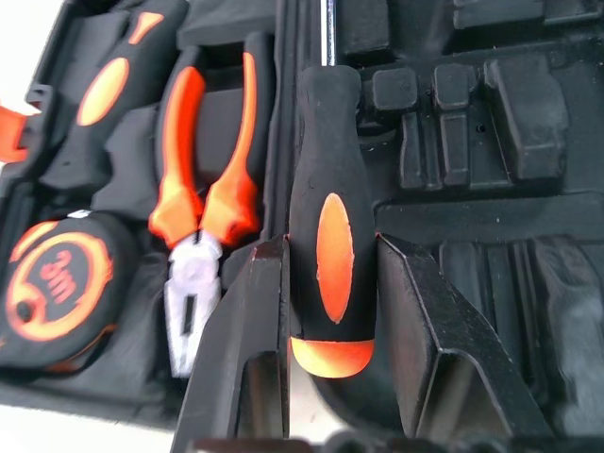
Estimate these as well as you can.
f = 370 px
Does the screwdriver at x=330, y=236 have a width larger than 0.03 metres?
no
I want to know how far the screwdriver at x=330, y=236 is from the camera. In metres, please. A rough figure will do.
It's about 0.09 metres away.
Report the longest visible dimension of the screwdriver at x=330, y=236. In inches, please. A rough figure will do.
around 3 inches
